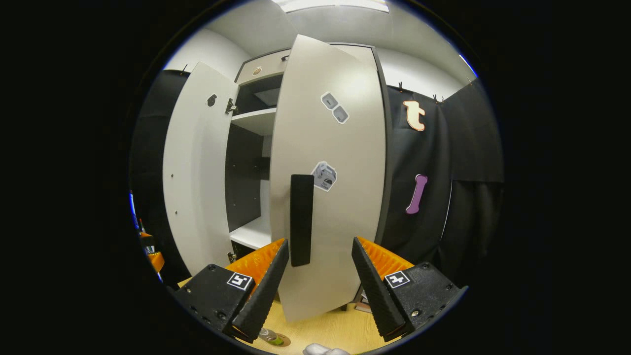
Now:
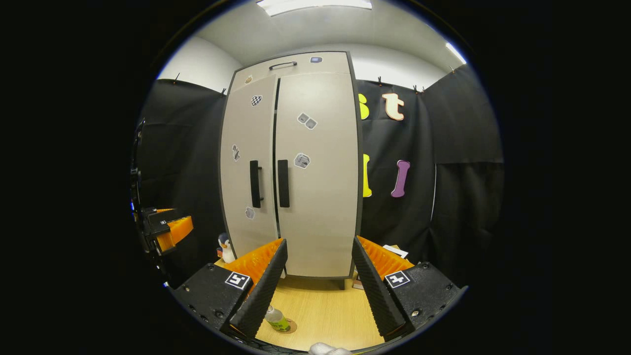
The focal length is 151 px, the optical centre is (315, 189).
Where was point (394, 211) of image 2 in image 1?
[407, 227]
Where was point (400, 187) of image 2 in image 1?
[415, 203]
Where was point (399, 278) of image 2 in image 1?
on the gripper
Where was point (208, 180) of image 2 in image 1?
hidden
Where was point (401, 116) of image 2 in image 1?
[422, 126]
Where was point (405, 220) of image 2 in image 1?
[416, 237]
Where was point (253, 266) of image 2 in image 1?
on the gripper
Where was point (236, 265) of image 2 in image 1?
on the gripper
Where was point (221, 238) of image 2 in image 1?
hidden
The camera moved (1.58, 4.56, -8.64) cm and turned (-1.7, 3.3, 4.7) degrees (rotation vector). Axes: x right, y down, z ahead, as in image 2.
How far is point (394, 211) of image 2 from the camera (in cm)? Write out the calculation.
Match in image 1: (407, 227)
Lens distortion: too large to triangulate
Estimated depth: about 98.2 cm
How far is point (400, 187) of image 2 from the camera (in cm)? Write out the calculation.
Match in image 1: (415, 203)
Lens distortion: too large to triangulate
Estimated depth: about 96.1 cm
